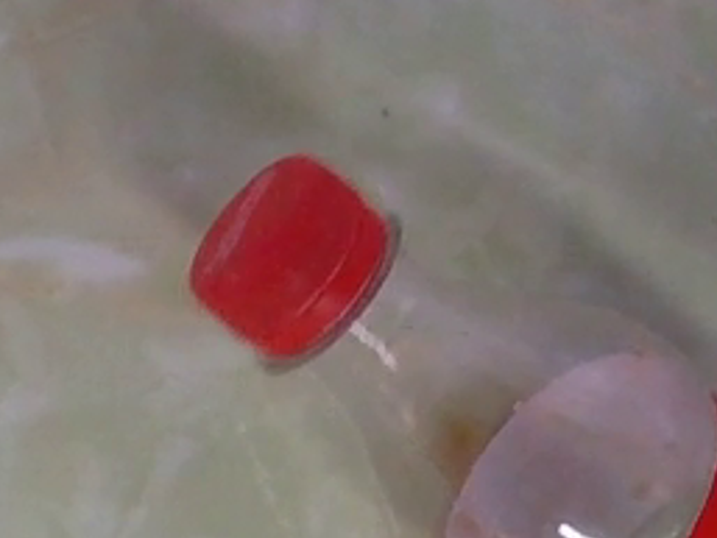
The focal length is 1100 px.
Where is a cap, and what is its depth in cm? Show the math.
Pixel: (294, 255)
Opposite edges: (227, 323), (357, 193)
Size in the image = √((357 − 227)² + (323 − 193)²) = 184 px
True size ≈ 2.8 cm
Distance from the camera = focal length × true size / size in the image = 1100 × 2.8 / 184 = 16.7 cm
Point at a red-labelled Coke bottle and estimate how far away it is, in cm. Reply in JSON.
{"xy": [609, 519], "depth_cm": 18.3}
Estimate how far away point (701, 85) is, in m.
0.248
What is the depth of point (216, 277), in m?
0.165
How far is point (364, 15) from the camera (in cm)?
21.2
